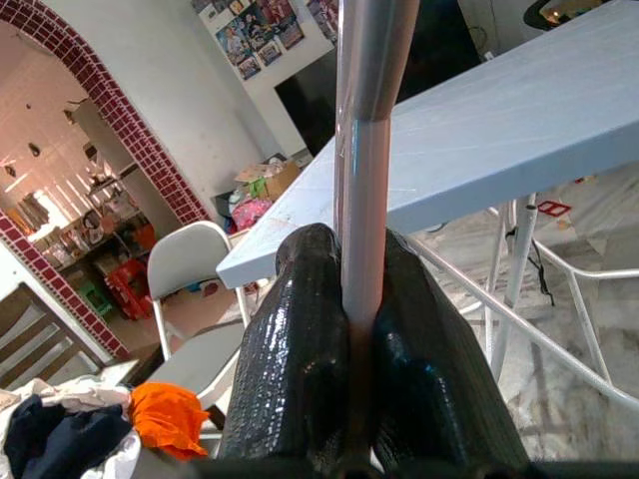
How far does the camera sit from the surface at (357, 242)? 6.1 cm
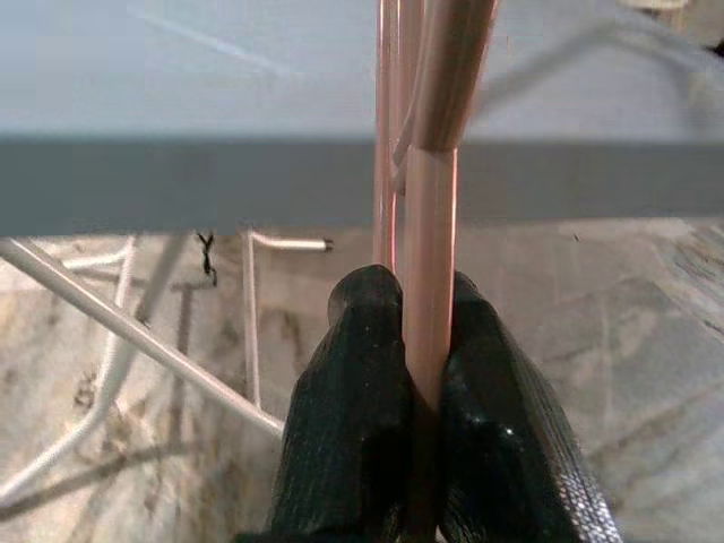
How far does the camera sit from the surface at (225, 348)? 88.8 cm
